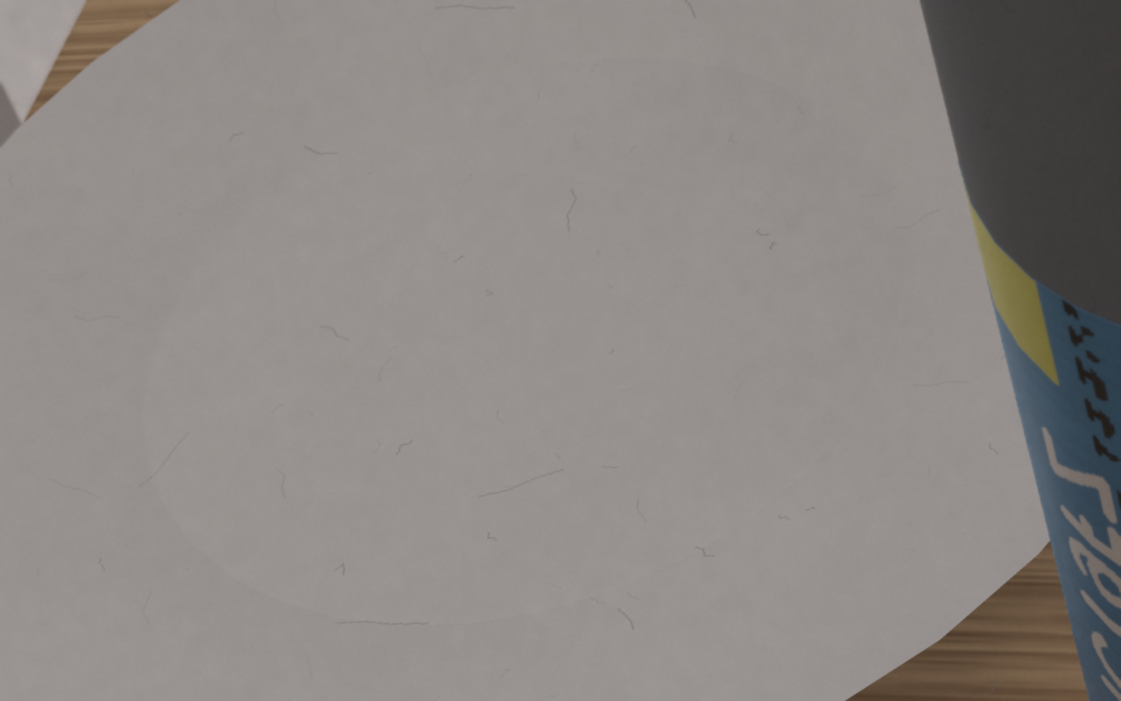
**Question:** Which is farther away in this picture, point (x=1048, y=323) or point (x=723, y=226)?
**Answer:** point (x=723, y=226)

**Question:** Tell me how far into the scene point (x=187, y=128) sits, measured from the camera. Report lengths in centimetres. Round it.
**Answer:** 67 centimeters

**Question:** What distance is there between point (x=1043, y=293) and point (x=473, y=654) in centimetres? Round it.
**Answer:** 21 centimeters

**Question:** Range to point (x=1043, y=293) in centimetres? Round it.
**Answer:** 37 centimeters

**Question:** Guess how far point (x=29, y=355) is from the lens. Report lengths in centimetres. Round it.
**Answer:** 64 centimeters

**Question:** Please give distance of point (x=813, y=611) from point (x=29, y=355). Report lengths in centimetres. Round it.
**Answer:** 18 centimeters

